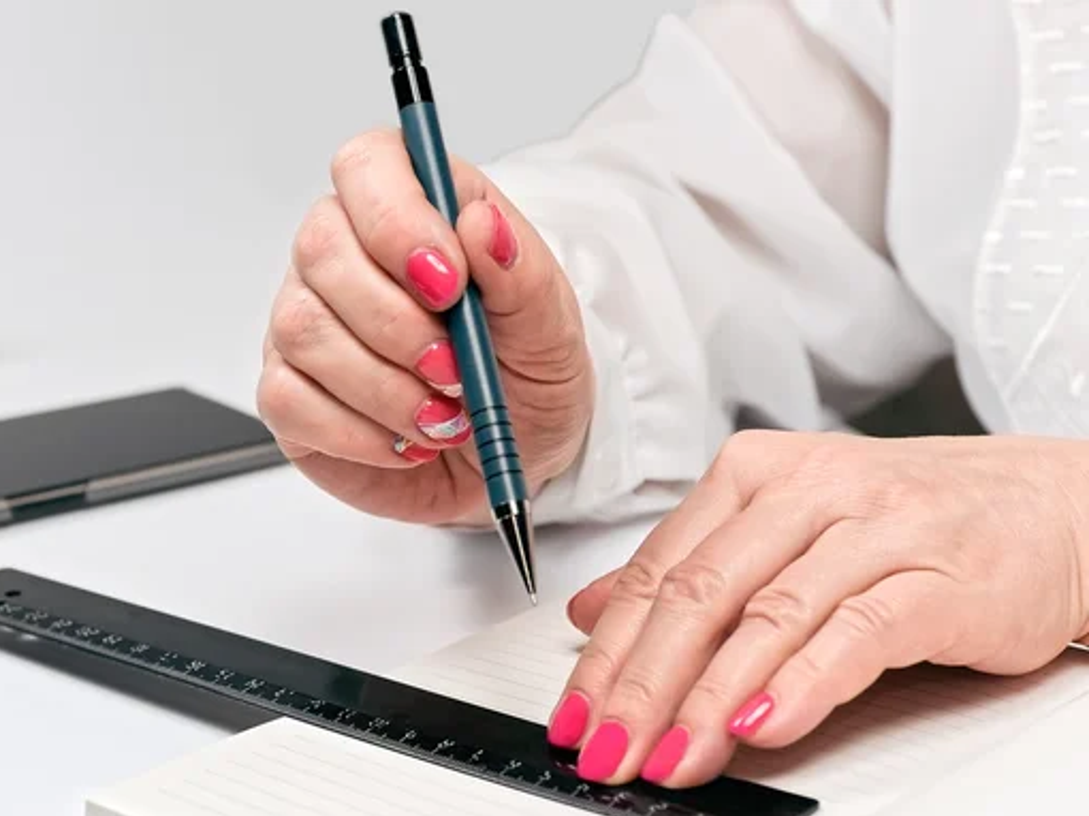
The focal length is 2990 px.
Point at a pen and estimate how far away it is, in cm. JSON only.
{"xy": [464, 308], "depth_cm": 68.4}
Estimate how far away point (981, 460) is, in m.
0.69
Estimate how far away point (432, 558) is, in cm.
81.6
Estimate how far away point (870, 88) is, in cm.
90.6
